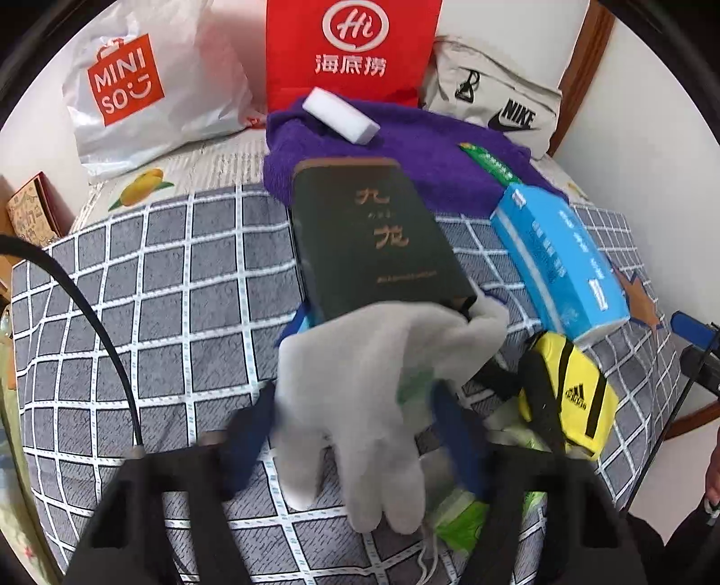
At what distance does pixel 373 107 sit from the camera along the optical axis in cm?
31.0

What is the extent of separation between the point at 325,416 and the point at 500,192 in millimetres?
258

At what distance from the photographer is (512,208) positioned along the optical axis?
22.0 cm

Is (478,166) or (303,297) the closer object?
(303,297)

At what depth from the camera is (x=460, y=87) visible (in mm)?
304

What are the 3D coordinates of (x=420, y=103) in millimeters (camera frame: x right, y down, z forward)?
(110, -351, 356)

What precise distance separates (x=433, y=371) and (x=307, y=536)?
111 millimetres

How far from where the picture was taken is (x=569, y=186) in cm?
39.9

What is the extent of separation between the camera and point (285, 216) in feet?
0.680

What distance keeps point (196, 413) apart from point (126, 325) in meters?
0.090

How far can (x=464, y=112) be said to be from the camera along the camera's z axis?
330 mm

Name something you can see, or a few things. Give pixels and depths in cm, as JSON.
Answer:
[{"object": "grey glove", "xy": [360, 383], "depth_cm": 9.8}]

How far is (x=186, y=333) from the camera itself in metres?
0.156

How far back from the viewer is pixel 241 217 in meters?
0.197

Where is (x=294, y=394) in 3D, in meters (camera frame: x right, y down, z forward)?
(-0.024, 0.031, 0.101)

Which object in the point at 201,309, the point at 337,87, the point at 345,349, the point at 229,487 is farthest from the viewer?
the point at 337,87

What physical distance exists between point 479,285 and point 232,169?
0.269m

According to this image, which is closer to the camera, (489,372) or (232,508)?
(232,508)
